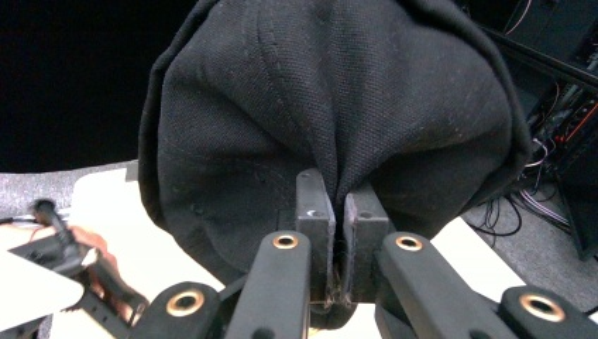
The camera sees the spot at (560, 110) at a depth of 140 cm.
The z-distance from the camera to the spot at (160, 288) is 39 cm.
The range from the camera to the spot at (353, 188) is 9 cm.
